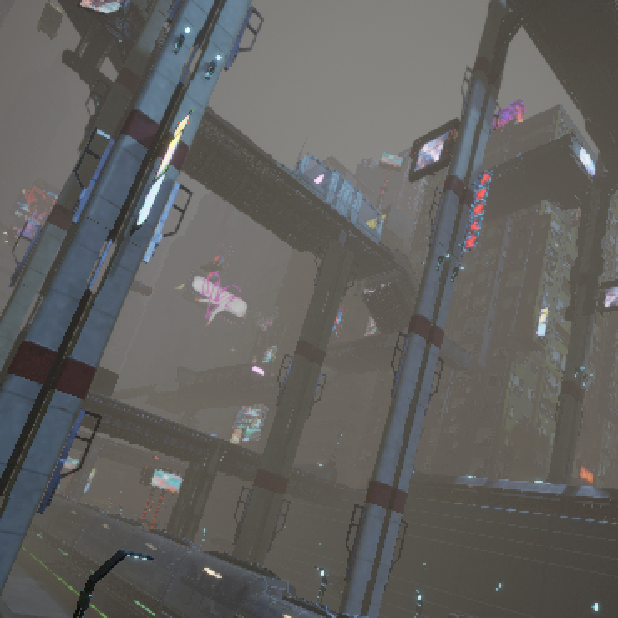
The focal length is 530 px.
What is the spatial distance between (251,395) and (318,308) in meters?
37.1

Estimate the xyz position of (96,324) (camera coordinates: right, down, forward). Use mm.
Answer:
(-6843, 694, 18338)

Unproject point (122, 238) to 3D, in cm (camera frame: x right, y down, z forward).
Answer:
(-621, -220, 1956)

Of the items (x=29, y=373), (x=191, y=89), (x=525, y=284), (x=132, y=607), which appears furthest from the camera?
(x=525, y=284)

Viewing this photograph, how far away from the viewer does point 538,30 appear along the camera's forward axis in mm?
36906

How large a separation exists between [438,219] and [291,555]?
32.9 m

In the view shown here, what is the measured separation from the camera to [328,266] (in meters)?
38.6

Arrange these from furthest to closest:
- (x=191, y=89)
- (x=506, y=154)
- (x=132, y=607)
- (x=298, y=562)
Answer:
(x=506, y=154) → (x=298, y=562) → (x=132, y=607) → (x=191, y=89)

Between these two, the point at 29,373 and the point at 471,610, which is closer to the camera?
the point at 29,373

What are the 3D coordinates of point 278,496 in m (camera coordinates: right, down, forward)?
(-1.92, 12.02, 32.73)

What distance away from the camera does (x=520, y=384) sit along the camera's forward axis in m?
52.3

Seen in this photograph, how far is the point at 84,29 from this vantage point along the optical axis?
3754 cm

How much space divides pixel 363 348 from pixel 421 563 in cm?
2387

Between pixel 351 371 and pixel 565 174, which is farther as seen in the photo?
pixel 351 371

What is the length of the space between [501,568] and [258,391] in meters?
43.0

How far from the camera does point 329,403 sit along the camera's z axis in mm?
73891

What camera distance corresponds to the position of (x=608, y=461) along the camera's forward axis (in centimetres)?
6125

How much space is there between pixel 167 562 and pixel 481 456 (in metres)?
32.0

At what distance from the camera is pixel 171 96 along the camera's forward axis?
71.0ft

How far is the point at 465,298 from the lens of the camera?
6174 cm

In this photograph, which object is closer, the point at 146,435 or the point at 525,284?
the point at 146,435

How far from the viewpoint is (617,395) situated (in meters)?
61.8

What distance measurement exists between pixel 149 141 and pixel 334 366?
4297 centimetres
